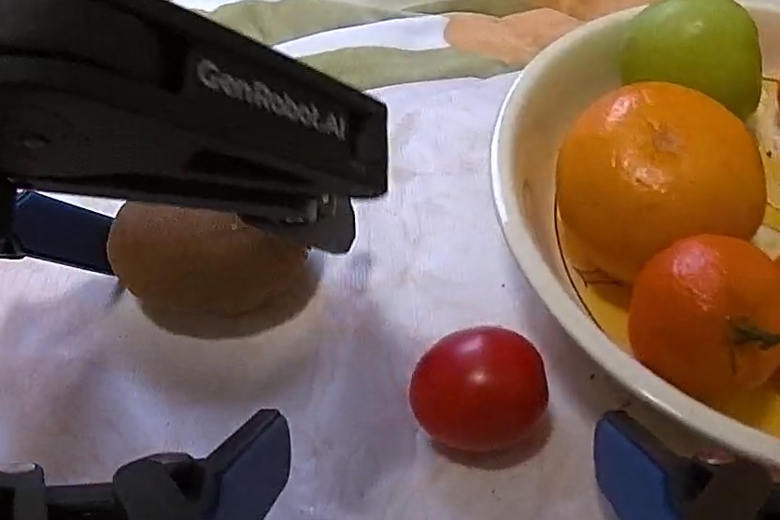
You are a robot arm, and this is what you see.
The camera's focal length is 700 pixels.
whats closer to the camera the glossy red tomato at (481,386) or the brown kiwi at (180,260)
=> glossy red tomato
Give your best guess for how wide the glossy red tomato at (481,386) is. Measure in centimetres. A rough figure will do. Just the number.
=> 3
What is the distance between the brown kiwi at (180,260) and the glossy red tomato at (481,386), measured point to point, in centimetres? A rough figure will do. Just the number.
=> 9
